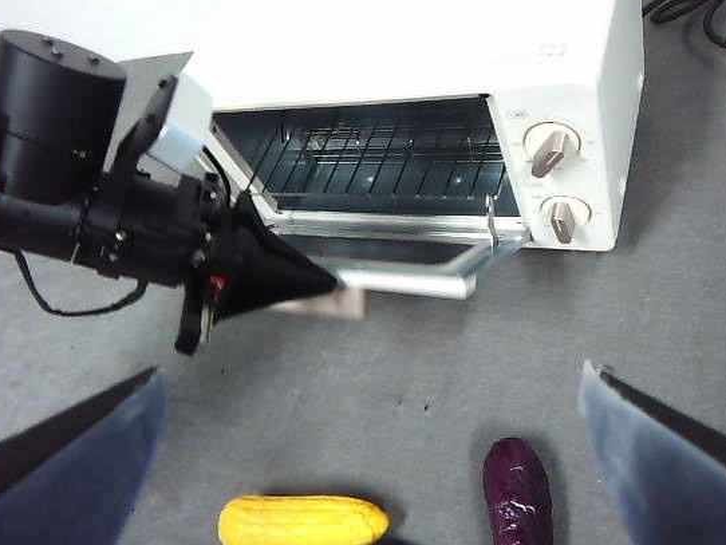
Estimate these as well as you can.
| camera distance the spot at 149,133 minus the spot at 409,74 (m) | -0.07 |
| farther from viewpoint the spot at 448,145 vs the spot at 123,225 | spot at 448,145 |
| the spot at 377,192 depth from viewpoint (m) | 0.63 |
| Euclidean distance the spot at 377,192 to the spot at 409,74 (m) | 0.23 |
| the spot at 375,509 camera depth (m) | 0.44 |
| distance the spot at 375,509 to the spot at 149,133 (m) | 0.30 |
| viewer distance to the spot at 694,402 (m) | 0.42 |
